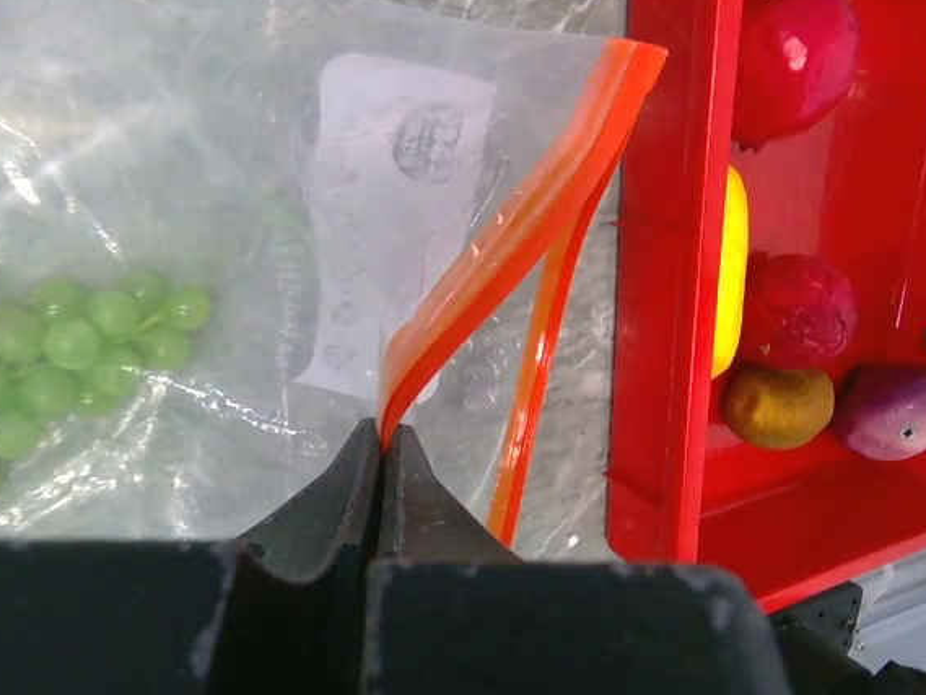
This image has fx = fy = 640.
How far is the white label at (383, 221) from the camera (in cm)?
29.4
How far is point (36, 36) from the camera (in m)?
0.229
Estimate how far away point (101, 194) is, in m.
0.250
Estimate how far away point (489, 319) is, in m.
0.332
